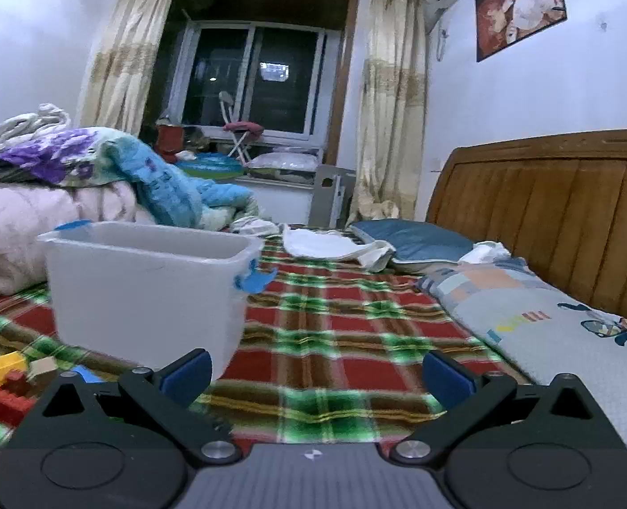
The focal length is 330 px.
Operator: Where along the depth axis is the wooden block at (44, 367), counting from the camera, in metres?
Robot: Close to 0.234 metres.
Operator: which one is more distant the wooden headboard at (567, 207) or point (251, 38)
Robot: Point (251, 38) is farther.
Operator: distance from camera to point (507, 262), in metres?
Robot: Its depth is about 0.806 metres.
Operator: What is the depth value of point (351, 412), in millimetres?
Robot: The depth is 309 millimetres.
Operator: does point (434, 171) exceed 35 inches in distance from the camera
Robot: yes
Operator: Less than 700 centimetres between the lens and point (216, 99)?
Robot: yes
